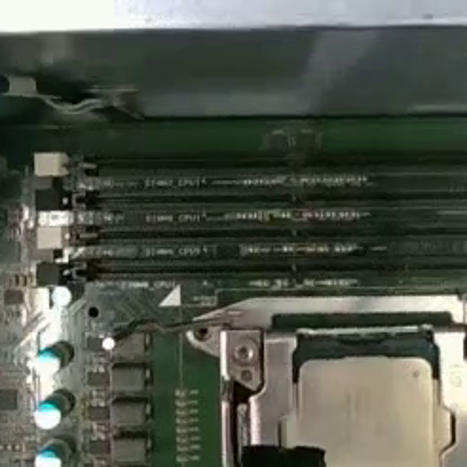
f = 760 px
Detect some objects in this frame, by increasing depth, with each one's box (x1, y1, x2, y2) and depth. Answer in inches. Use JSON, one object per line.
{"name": "silver cylindrical capacitor", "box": [34, 389, 76, 431], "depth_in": 8.5}
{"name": "silver cylindrical capacitor", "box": [32, 340, 74, 374], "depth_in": 8.5}

